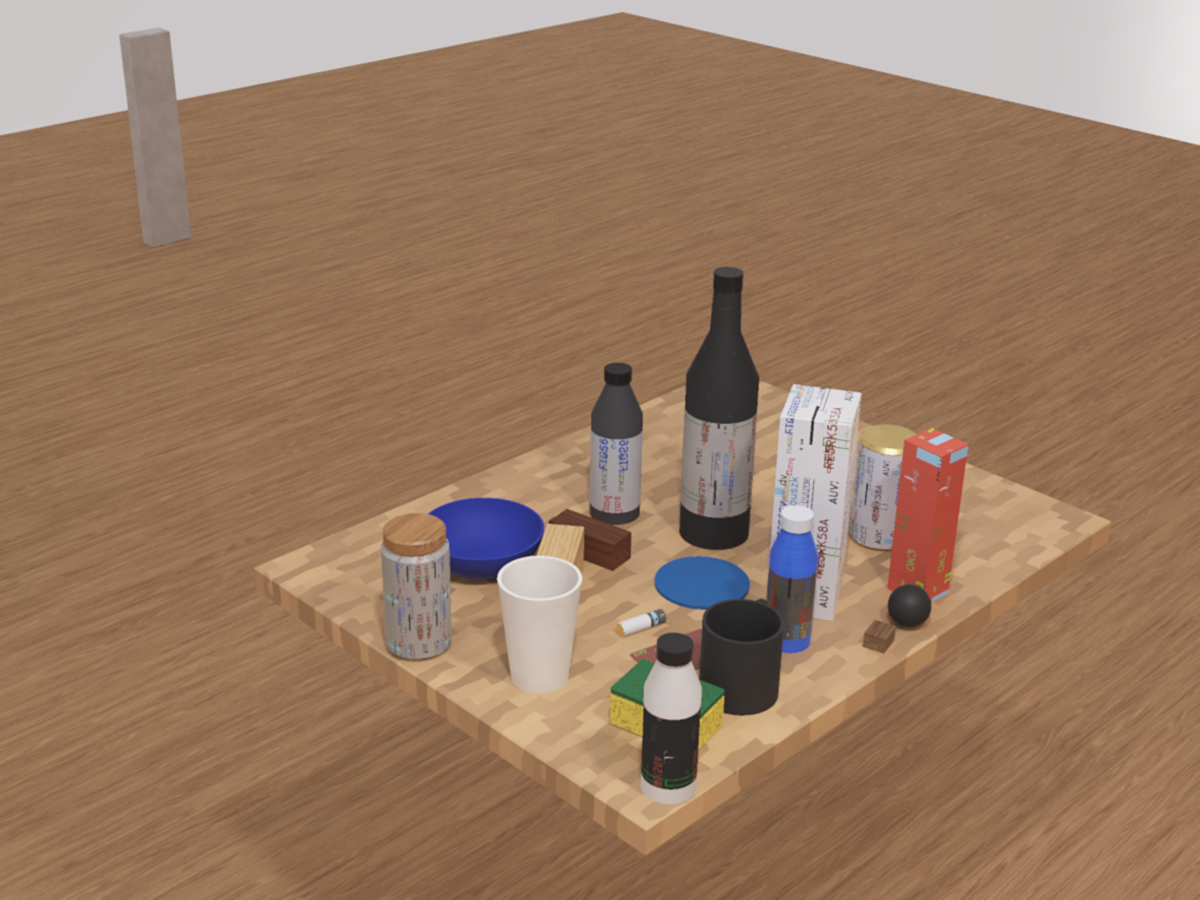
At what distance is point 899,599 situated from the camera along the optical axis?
1.574 metres

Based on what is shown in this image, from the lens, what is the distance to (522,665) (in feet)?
4.830

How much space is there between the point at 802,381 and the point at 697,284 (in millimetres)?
671

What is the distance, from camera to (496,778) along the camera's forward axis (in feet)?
8.348

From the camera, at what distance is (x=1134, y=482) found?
346.7 centimetres

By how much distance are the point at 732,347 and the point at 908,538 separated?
0.260 m

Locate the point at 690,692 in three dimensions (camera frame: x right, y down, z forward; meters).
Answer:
(0.073, 0.196, 1.307)

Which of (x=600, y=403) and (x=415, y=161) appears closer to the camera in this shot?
(x=600, y=403)

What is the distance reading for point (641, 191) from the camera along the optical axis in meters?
5.187

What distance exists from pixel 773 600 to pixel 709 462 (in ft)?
0.652

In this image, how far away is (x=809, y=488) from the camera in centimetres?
154.3

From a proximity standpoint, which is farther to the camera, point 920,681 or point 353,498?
point 353,498

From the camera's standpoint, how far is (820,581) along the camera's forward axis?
5.198ft

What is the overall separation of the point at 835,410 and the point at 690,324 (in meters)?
2.694

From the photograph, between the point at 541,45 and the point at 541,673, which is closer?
the point at 541,673

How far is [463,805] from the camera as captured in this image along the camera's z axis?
97.84 inches

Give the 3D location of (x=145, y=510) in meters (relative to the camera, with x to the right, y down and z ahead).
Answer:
(-0.925, 0.123, 3.287)
